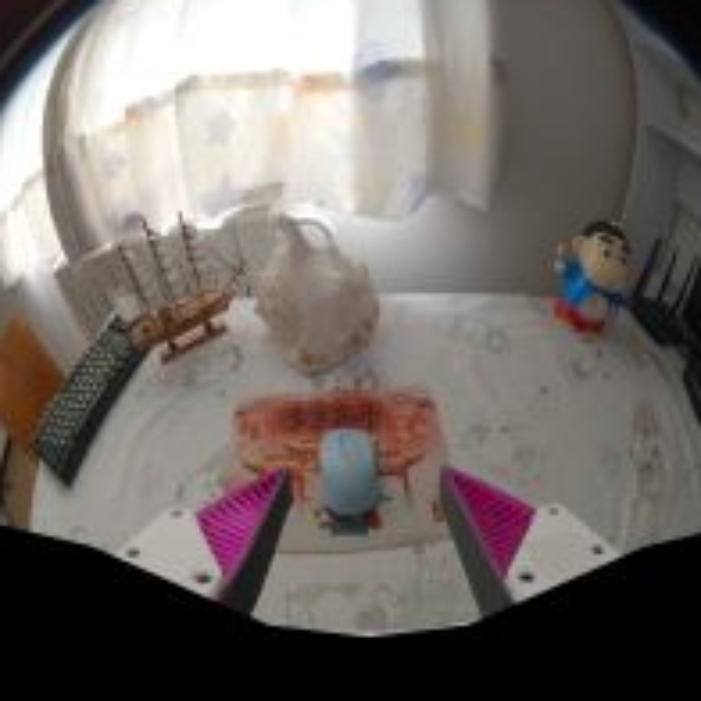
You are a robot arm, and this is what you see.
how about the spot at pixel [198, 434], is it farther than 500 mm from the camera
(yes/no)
No.
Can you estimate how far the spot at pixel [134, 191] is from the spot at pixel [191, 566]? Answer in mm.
780 mm.
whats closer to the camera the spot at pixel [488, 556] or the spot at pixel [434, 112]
The spot at pixel [488, 556].
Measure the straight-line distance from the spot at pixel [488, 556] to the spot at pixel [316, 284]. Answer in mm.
356 mm.
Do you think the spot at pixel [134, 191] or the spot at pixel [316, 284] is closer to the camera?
The spot at pixel [316, 284].
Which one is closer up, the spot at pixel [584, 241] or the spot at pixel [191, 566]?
The spot at pixel [191, 566].
